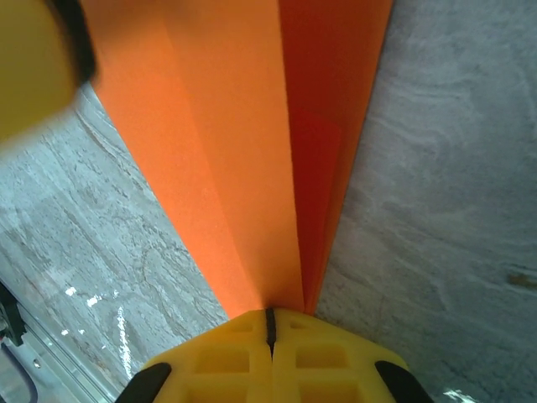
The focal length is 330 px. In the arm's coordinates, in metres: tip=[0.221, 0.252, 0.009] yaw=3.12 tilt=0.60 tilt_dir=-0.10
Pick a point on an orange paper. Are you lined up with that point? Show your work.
Orange paper: pixel (233, 100)
Where the gripper would land if lowered vertically: (276, 322)
Gap right in the image ≈ -0.007 m
Gap up in the image ≈ 0.061 m
Image right, in the arm's axes = (cos(yaw), sin(yaw)) = (cos(3.12), sin(3.12)) = (-1.000, 0.022)
Image up, in the arm's axes = (-sin(yaw), cos(yaw)) = (-0.022, -1.000)
Move = gap right * image right + gap up * image up = -0.007 * (-1.000, 0.022) + 0.061 * (-0.022, -1.000) = (0.006, -0.061) m
New position = tip + move = (0.221, 0.252) + (0.006, -0.061) = (0.227, 0.191) m
Distance to move = sqrt(0.006^2 + (-0.061)^2) = 0.061 m
Lined up (within 0.02 m)? 0.061 >= 0.02, so no
